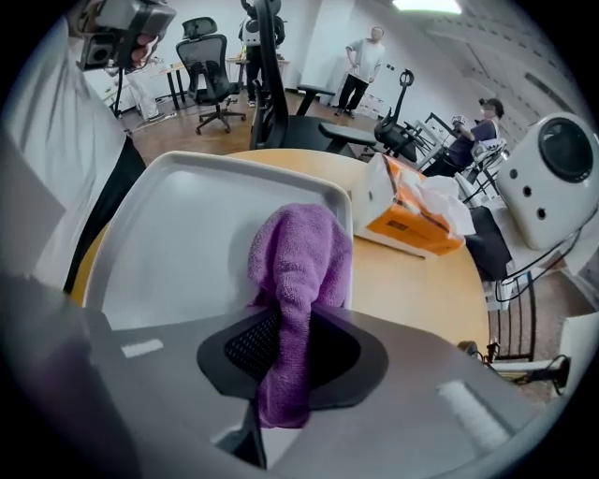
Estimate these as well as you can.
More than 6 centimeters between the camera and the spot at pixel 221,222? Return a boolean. true
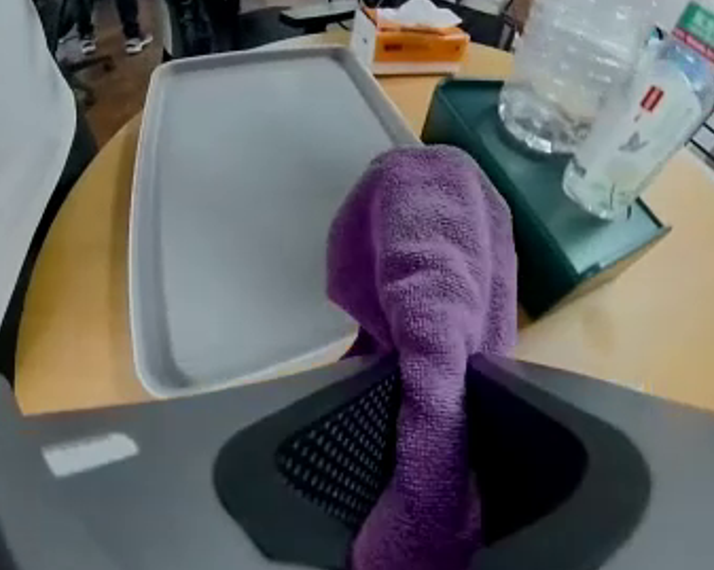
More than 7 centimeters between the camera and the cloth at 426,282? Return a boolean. true
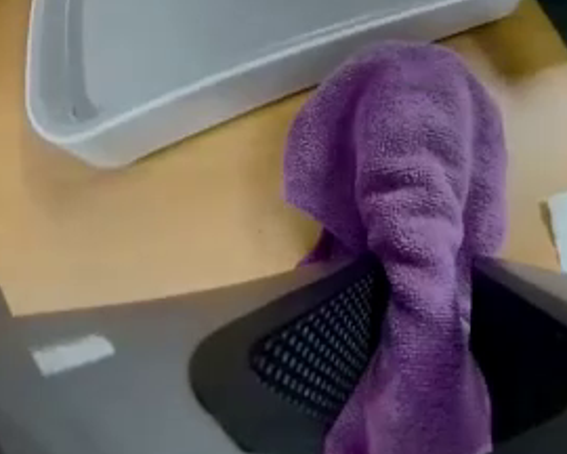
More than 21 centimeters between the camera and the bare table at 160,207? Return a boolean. false
